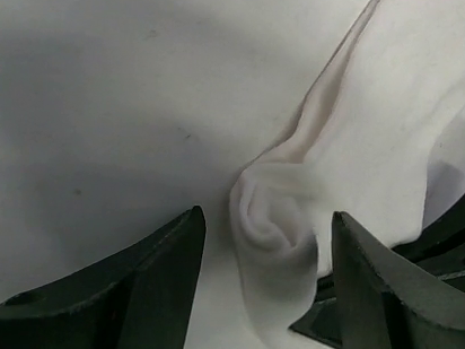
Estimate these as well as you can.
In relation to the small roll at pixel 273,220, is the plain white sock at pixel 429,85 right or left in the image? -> right
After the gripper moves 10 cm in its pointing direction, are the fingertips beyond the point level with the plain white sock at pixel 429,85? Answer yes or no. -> yes
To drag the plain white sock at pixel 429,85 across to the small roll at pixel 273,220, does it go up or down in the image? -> down
